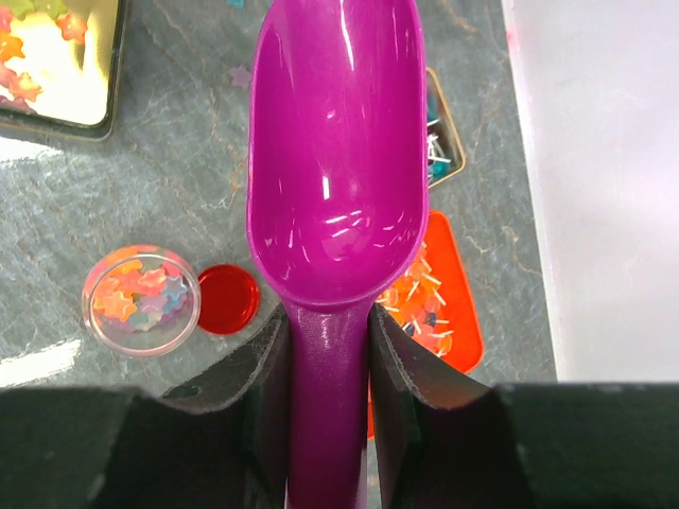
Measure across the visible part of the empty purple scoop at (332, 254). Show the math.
Actual size ≈ 4.8 cm
Edge pixels: (253, 254), (415, 254)
Apparent size = 415 - 253 = 162 px
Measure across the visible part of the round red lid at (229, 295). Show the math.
Actual size ≈ 6.6 cm
Edge pixels: (229, 263), (229, 334)
Apparent size = 334 - 263 = 71 px
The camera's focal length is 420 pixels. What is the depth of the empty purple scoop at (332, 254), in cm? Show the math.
Distance = focal length × actual size / apparent size = 420 × 4.8 / 162 = 12.4 cm
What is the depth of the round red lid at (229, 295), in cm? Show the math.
Distance = focal length × actual size / apparent size = 420 × 6.6 / 71 = 39.0 cm
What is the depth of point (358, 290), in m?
0.121
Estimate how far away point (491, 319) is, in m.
0.550
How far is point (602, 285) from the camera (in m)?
0.541
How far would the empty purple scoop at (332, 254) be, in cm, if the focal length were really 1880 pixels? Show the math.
Distance = focal length × actual size / apparent size = 1880 × 4.8 / 162 = 55.7 cm
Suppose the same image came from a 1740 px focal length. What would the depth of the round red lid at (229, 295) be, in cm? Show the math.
Distance = focal length × actual size / apparent size = 1740 × 6.6 / 71 = 161.7 cm
